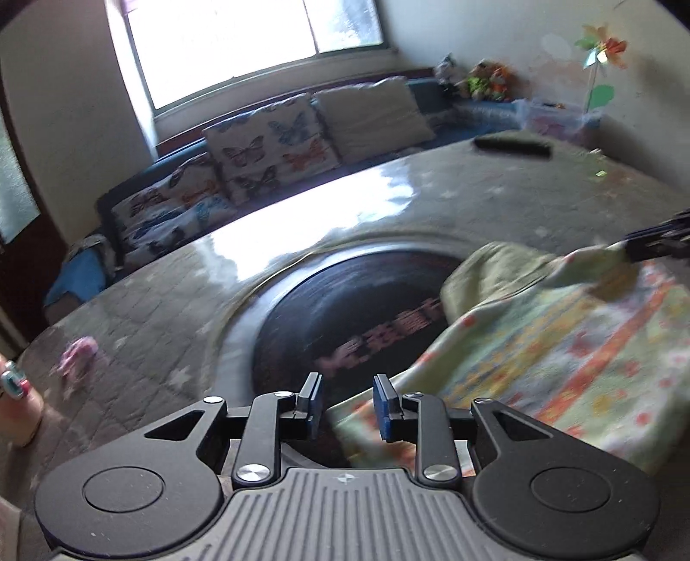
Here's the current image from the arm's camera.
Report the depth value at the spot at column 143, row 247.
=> Looks like 49 inches.
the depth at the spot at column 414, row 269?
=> Roughly 12 inches.
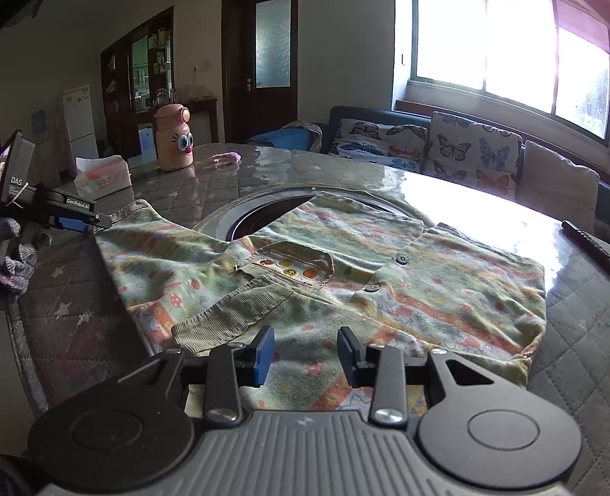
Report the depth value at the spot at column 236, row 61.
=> Looks like 89 inches.
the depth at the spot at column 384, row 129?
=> Roughly 65 inches.
